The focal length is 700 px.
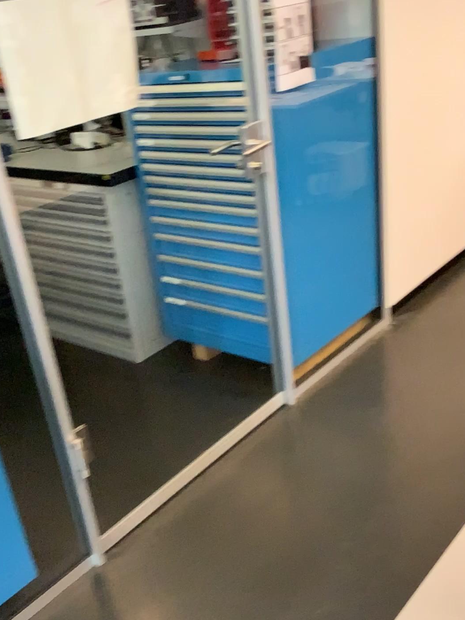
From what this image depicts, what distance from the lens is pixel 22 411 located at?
9.92 ft

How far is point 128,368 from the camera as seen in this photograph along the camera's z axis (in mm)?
3247

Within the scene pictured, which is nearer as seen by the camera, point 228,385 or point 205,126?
point 205,126

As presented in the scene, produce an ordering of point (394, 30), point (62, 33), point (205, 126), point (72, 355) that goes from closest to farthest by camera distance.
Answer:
point (62, 33) → point (205, 126) → point (394, 30) → point (72, 355)

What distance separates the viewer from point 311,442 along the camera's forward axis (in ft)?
8.44

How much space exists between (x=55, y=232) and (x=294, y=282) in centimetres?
129

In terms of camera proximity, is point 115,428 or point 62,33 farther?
point 115,428

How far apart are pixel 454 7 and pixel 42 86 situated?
230 cm

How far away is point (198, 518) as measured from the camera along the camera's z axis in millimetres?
2247

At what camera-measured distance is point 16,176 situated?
10.9 ft

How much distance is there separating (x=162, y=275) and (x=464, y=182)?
1.68m

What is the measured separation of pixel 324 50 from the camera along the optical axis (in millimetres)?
2638

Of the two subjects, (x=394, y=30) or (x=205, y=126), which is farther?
(x=394, y=30)

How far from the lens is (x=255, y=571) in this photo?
6.57 ft

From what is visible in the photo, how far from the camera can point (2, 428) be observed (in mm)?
2913

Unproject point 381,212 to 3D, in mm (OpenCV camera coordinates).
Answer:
(644, -420, 3100)

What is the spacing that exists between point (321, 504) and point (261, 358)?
0.92m

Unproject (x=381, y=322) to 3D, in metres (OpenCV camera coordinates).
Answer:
(0.70, 0.06, 3.33)

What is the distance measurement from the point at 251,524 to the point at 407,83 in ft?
6.49

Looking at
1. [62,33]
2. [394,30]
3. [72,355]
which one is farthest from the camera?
[72,355]

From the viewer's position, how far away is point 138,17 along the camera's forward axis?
312 centimetres

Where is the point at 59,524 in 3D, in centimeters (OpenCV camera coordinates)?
(-56, 70, 226)

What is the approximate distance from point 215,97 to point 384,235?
1.02m
